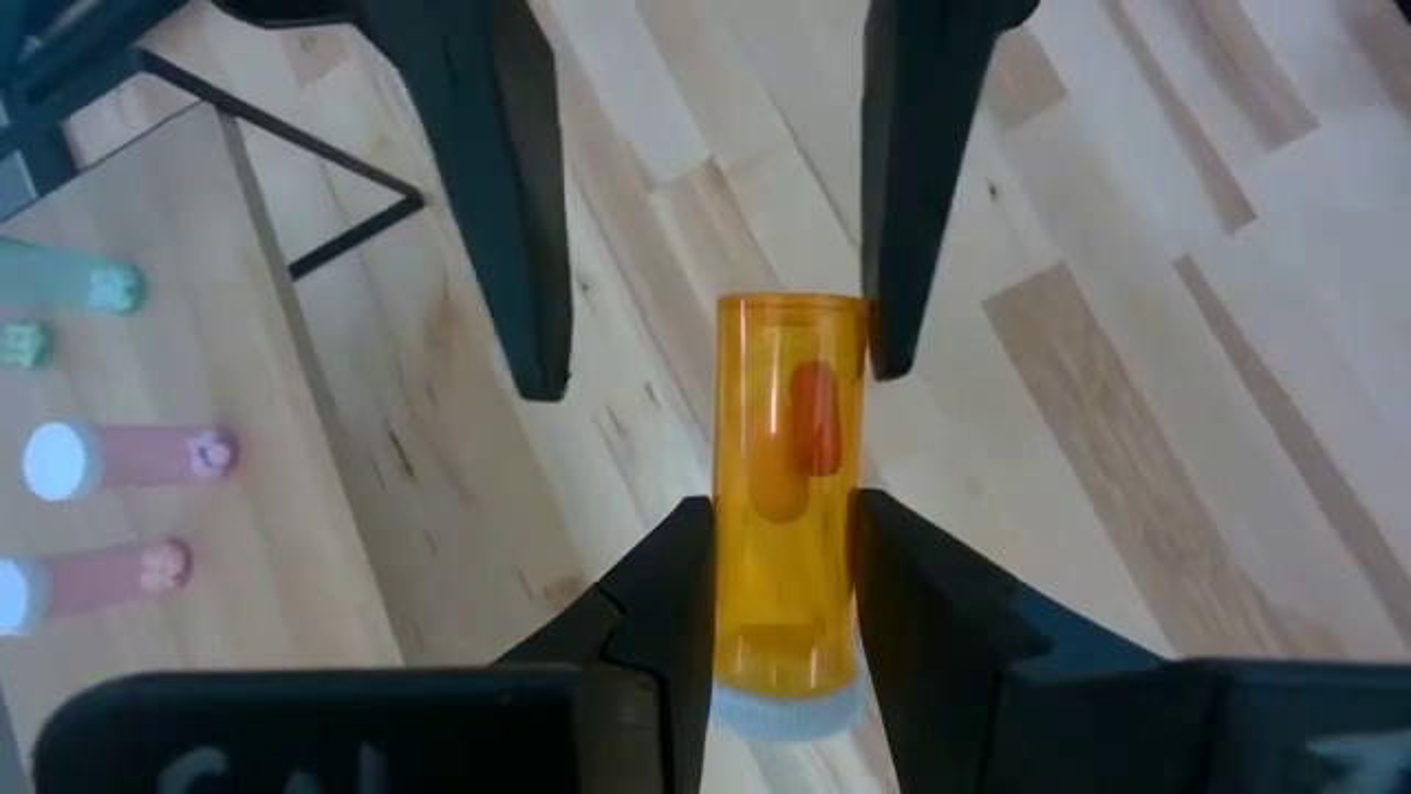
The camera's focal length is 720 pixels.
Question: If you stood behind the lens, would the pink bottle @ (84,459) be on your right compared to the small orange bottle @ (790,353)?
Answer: no

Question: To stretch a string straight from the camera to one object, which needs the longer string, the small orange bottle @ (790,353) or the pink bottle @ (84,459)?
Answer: the pink bottle

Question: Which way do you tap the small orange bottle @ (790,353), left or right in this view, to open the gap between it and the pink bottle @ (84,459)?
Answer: right

